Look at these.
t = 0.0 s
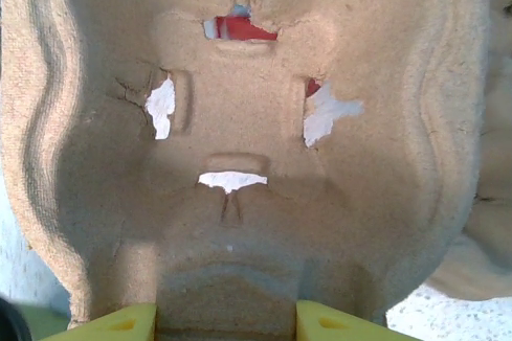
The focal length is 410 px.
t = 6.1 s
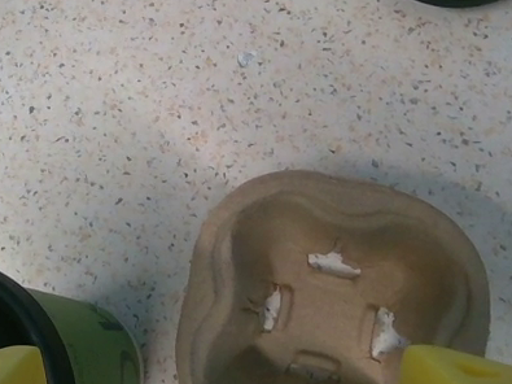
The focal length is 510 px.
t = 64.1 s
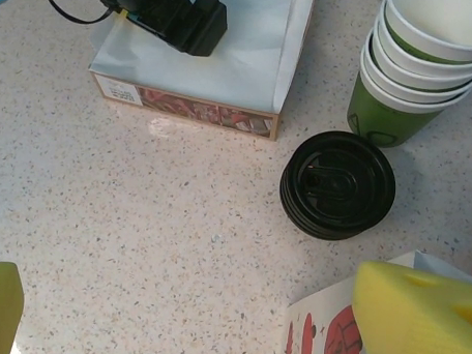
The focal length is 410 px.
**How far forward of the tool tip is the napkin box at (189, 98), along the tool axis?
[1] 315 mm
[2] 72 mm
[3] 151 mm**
[1] 315 mm

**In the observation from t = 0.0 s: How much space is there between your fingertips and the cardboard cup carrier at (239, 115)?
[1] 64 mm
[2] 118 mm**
[1] 64 mm

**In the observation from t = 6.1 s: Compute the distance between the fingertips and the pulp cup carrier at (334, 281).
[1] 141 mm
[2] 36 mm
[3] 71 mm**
[1] 141 mm

